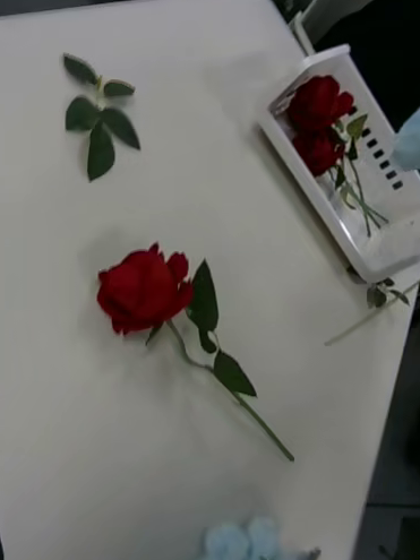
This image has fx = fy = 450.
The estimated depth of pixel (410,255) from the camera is 29.4 in.
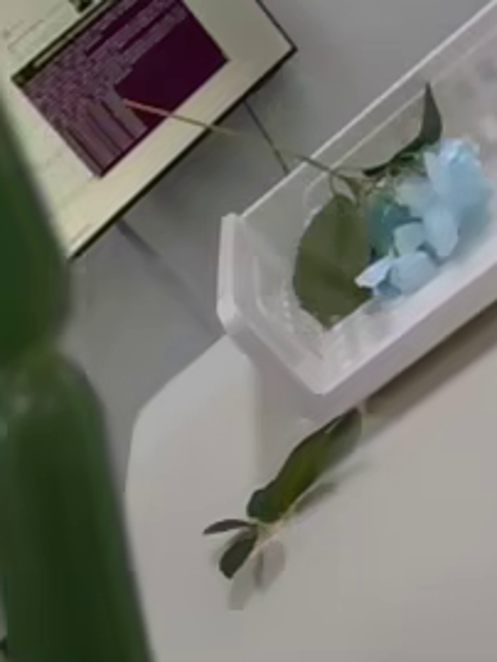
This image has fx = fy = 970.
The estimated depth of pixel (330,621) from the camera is 20.8 in.
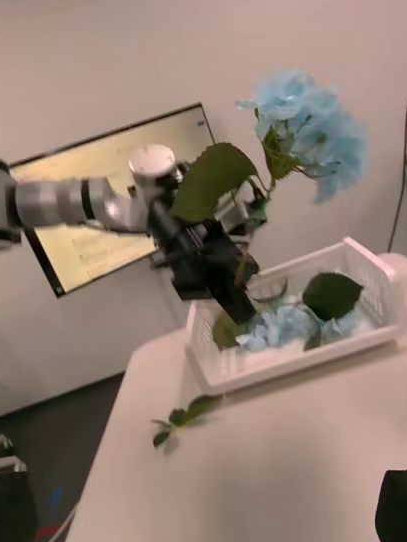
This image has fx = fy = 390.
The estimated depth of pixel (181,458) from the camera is 23.1 in.
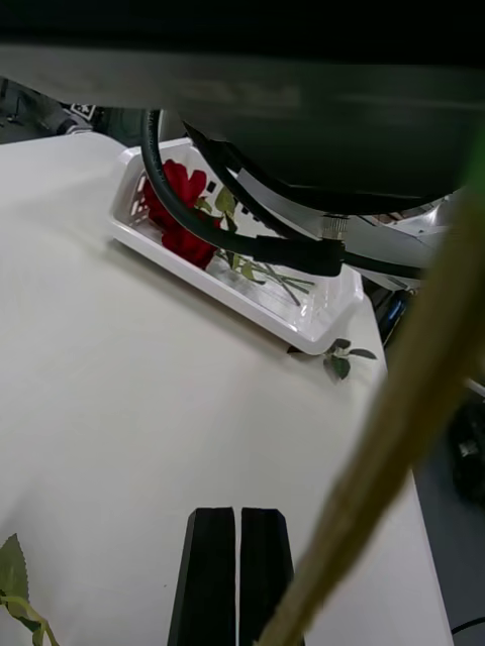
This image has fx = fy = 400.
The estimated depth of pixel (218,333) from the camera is 20.3 in.
